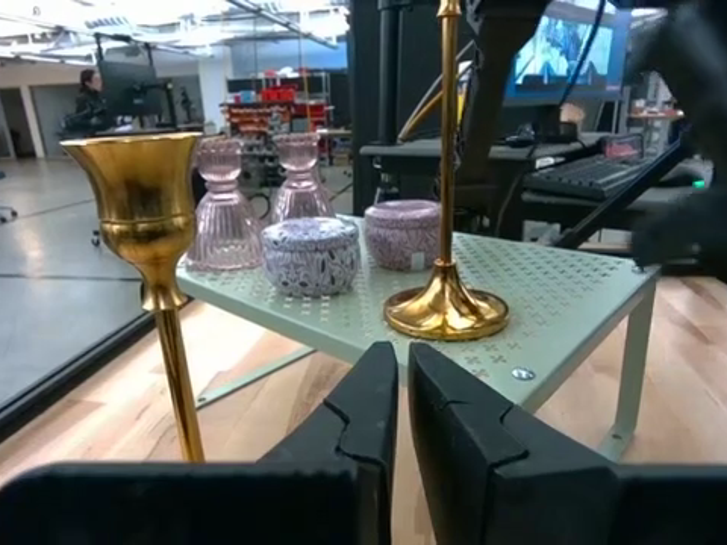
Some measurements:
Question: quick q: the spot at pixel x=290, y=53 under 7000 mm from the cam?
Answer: yep

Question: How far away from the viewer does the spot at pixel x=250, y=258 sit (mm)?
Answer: 374 mm

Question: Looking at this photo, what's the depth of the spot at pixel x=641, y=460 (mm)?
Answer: 303 mm

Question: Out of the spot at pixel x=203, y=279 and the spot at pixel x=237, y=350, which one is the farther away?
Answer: the spot at pixel x=237, y=350

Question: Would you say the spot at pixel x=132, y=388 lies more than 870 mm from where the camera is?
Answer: nope

